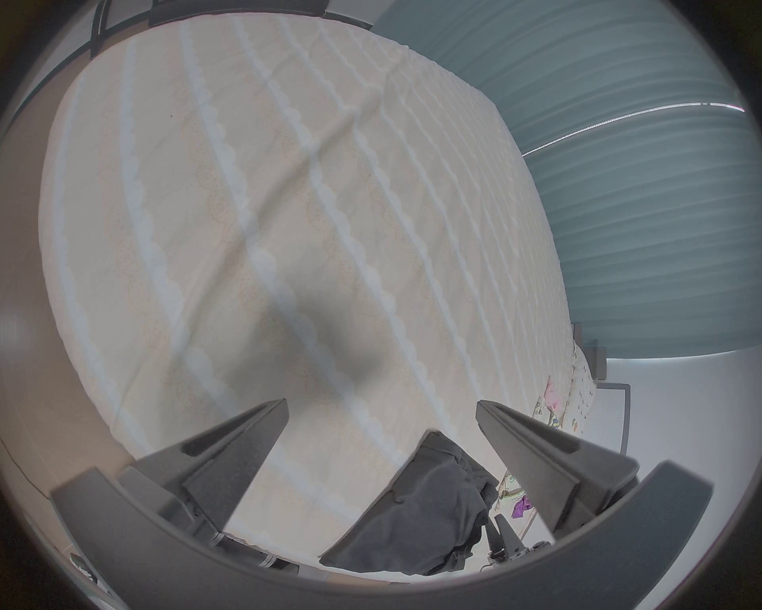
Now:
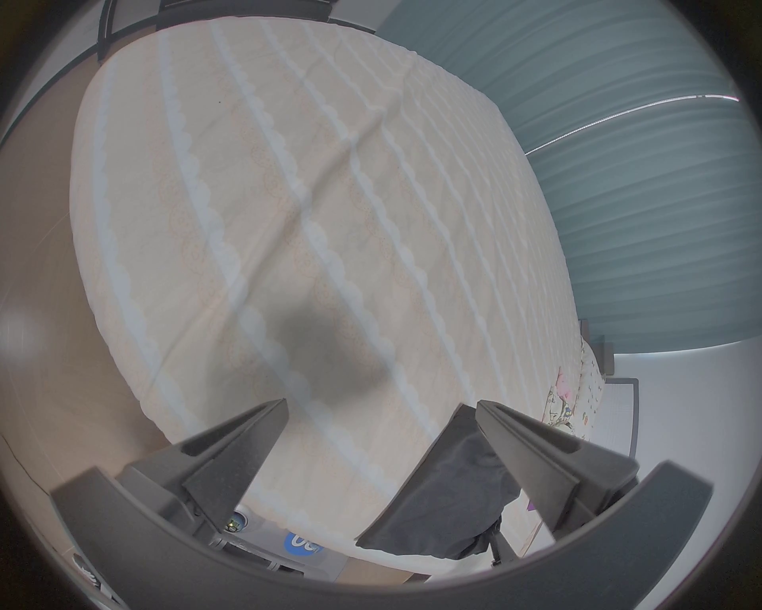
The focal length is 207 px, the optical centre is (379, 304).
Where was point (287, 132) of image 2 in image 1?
[239, 144]
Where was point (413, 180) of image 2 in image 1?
[387, 189]
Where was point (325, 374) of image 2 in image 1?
hidden
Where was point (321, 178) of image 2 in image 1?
[272, 196]
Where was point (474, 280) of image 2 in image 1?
[454, 298]
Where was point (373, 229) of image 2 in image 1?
[333, 251]
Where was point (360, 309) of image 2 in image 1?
[314, 344]
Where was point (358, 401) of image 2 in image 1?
[313, 437]
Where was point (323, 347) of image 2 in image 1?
[272, 386]
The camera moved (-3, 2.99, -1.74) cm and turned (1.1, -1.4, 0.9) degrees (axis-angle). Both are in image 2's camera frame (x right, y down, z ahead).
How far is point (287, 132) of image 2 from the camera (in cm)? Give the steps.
Same point in image 1: (239, 144)
Lens distortion: too large to triangulate
Estimated depth ≈ 14.5 cm
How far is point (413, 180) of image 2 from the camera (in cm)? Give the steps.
Same point in image 1: (387, 189)
Lens distortion: too large to triangulate
Estimated depth ≈ 22.8 cm
